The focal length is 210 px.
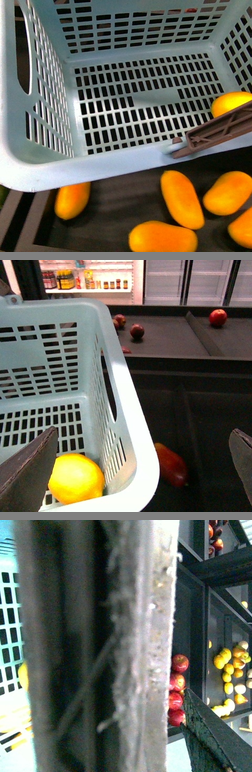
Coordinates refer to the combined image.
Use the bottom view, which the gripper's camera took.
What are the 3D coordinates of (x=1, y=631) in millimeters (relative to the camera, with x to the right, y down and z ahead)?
(-167, -19, 291)

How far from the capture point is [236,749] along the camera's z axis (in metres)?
0.061

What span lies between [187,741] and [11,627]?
28.9 cm

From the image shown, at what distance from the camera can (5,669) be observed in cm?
30.0

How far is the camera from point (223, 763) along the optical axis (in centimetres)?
6.1

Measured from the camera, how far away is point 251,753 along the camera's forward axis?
0.196 feet

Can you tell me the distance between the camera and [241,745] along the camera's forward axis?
0.205ft

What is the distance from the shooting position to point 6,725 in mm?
293

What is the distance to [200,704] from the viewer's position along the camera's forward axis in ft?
0.272

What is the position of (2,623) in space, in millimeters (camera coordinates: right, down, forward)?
(-166, -31, 291)

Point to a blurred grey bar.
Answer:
(129, 646)

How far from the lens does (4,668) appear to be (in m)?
0.298

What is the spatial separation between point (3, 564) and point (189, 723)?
1.005 feet
